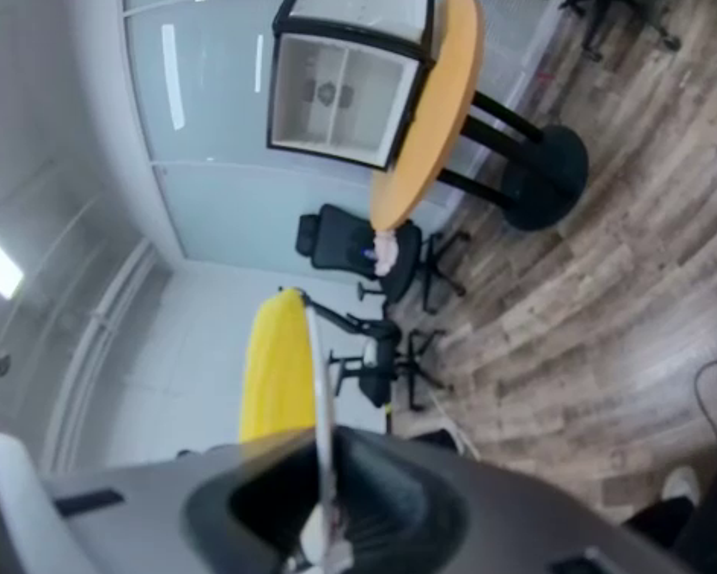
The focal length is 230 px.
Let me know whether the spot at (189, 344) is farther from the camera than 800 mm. Yes.
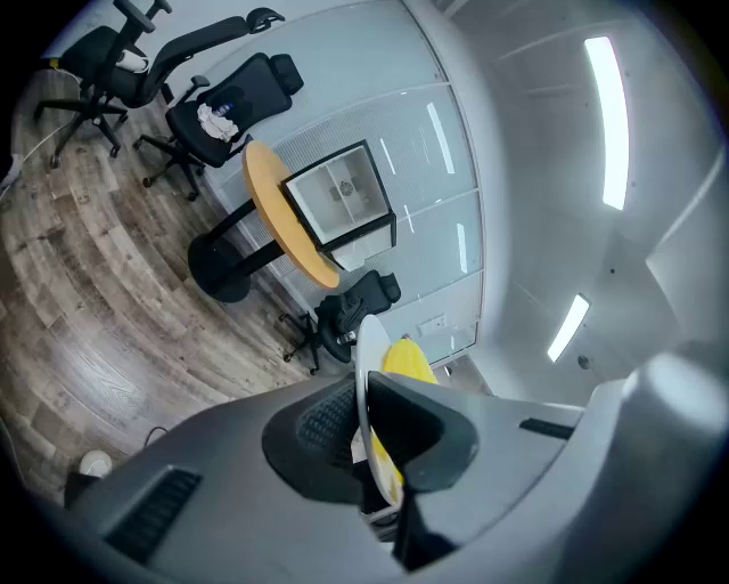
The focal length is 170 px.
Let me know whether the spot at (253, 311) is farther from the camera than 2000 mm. No.
